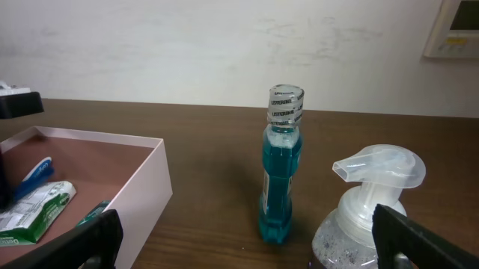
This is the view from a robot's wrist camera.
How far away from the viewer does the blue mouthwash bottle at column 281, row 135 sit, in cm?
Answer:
~21.7 cm
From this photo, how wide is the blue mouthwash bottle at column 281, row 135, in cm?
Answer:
~3.2 cm
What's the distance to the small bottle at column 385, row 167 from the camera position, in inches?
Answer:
~5.5 in
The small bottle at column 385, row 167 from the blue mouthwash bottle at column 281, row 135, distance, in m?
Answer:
~0.092 m
